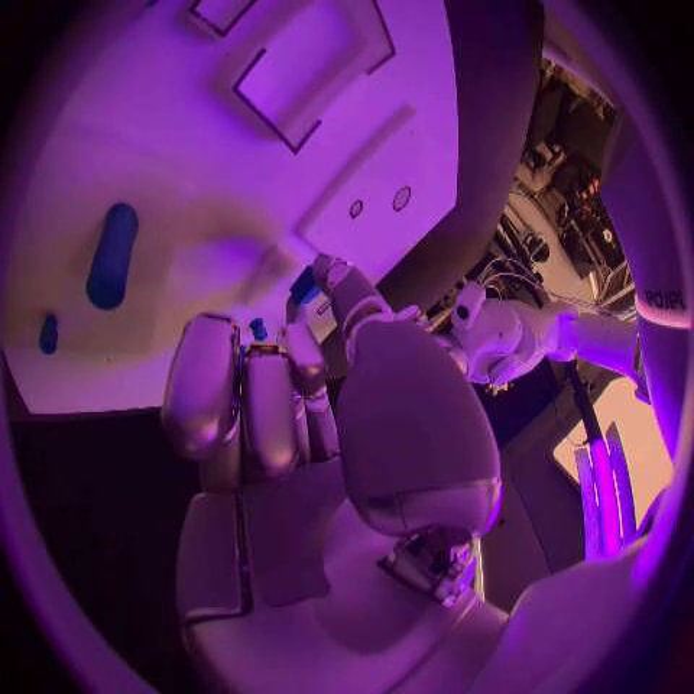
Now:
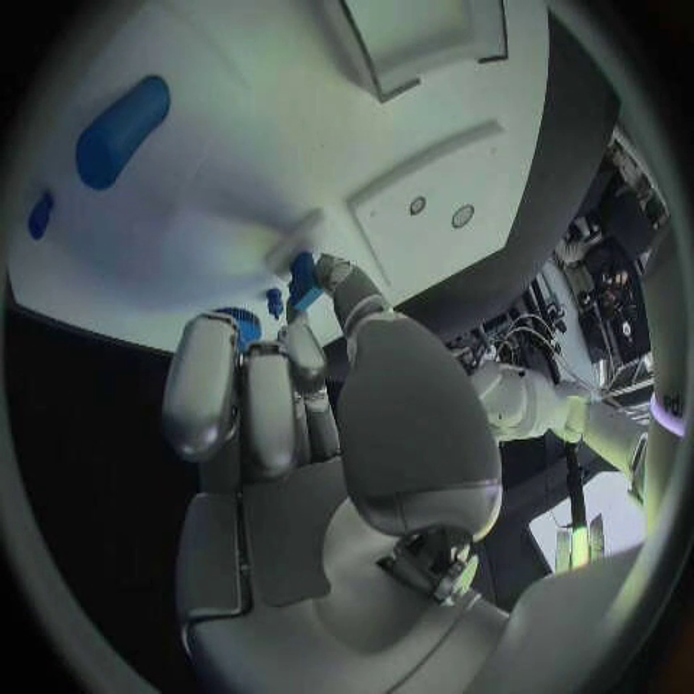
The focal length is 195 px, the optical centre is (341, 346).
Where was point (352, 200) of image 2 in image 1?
[298, 228]
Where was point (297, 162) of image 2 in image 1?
[247, 219]
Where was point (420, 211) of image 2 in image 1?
[360, 212]
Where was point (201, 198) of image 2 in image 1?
[182, 273]
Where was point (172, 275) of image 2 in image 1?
[171, 338]
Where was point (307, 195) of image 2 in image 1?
[262, 239]
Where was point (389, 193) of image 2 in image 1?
[328, 210]
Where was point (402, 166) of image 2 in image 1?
[333, 184]
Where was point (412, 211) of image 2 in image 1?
[353, 215]
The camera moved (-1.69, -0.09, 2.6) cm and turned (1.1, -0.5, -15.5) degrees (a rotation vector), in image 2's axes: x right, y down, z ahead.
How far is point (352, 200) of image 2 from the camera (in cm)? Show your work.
In image 1: (298, 228)
Lens distortion: too large to triangulate
Depth by eye ≈ 10.9 cm
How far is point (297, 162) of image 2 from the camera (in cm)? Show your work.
In image 1: (247, 219)
Lens distortion: too large to triangulate
Depth by eye ≈ 8.2 cm
